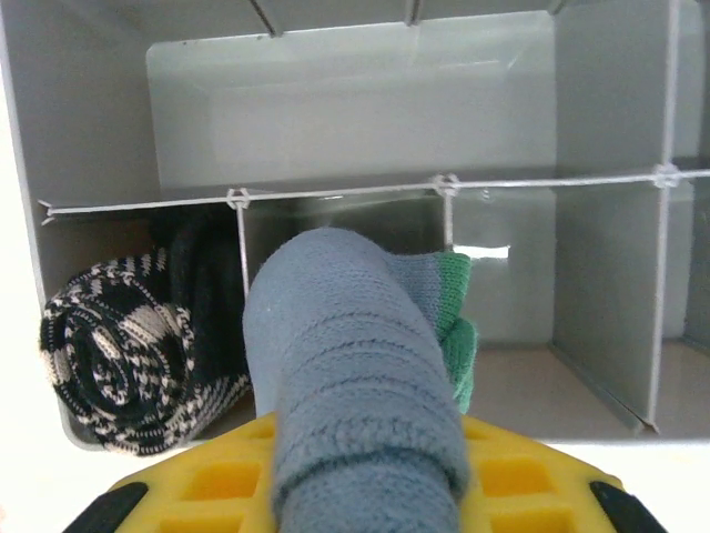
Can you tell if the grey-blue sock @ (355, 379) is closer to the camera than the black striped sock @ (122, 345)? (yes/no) yes
